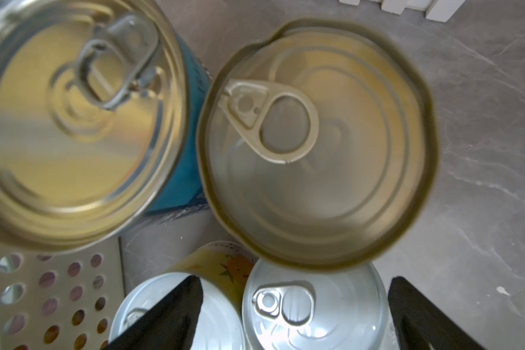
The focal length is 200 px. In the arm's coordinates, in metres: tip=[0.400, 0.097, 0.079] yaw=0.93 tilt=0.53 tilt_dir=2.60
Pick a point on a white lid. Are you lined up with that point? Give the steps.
White lid: at (315, 305)
Going straight down, the gripper lands at: (293, 275)
Error right in the image ≈ 0.012 m
Error up in the image ≈ -0.015 m
Image right, in the arm's axes = (cos(yaw), sin(yaw)) = (cos(0.93), sin(0.93)) = (0.598, 0.802)
Image up, in the arm's axes = (-sin(yaw), cos(yaw)) = (-0.802, 0.598)
Move = error right * image right + error up * image up = 0.012 * (0.598, 0.802) + (-0.015) * (-0.802, 0.598) = (0.019, 0.001) m
Goal = tip + move = (0.400, 0.097) + (0.019, 0.001) = (0.419, 0.098) m
Length of the move = sqrt(0.019^2 + 0.001^2) = 0.019 m
Lined up (within 0.02 m)? 0.019 < 0.02, so yes
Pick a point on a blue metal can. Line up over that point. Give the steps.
Blue metal can: at (83, 117)
Going straight down, the gripper lands at: (293, 275)
Error right in the image ≈ -0.066 m
Error up in the image ≈ 0.065 m
Image right, in the arm's axes = (cos(yaw), sin(yaw)) = (cos(0.93), sin(0.93)) = (0.598, 0.802)
Image up, in the arm's axes = (-sin(yaw), cos(yaw)) = (-0.802, 0.598)
Move = error right * image right + error up * image up = -0.066 * (0.598, 0.802) + 0.065 * (-0.802, 0.598) = (-0.092, -0.014) m
Goal = tip + move = (0.400, 0.097) + (-0.092, -0.014) = (0.308, 0.083) m
Length of the move = sqrt((-0.092)^2 + (-0.014)^2) = 0.093 m
Lined up before moving (within 0.02 m)? 0.093 >= 0.02, so no
